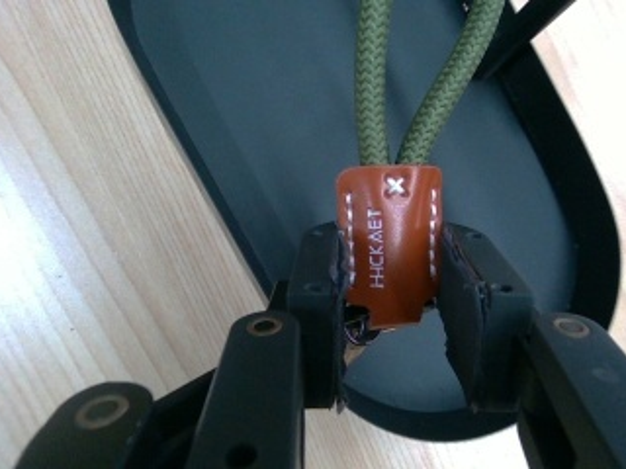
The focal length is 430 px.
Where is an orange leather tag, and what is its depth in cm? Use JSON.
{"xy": [388, 196], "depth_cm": 9.5}
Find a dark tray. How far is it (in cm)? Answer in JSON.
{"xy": [245, 63], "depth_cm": 20.1}
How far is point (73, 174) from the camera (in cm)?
19.1
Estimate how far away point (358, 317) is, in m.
0.098
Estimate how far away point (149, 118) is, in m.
0.195
